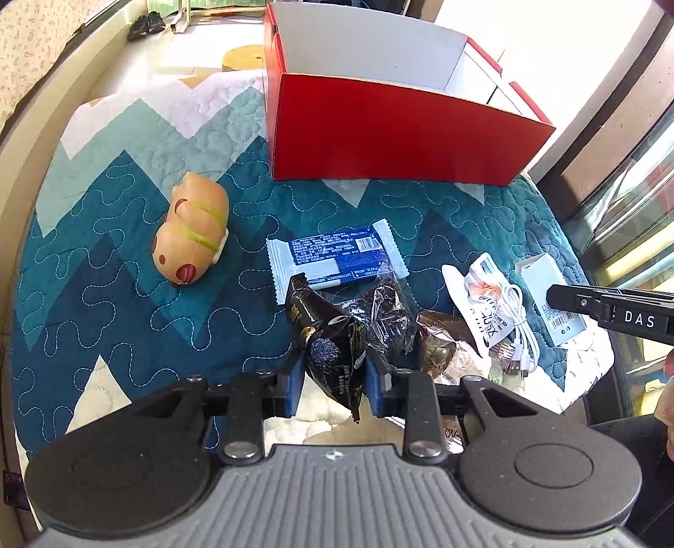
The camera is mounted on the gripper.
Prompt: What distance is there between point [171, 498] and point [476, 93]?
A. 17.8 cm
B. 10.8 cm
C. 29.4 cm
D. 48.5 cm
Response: D. 48.5 cm

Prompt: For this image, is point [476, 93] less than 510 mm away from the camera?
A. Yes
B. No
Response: A. Yes

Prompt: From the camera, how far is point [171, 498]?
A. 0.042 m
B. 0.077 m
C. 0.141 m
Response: A. 0.042 m

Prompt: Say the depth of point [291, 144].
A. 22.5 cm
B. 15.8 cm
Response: A. 22.5 cm

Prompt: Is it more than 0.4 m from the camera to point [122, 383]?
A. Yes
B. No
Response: B. No

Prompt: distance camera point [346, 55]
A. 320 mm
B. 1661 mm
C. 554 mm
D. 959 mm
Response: A. 320 mm

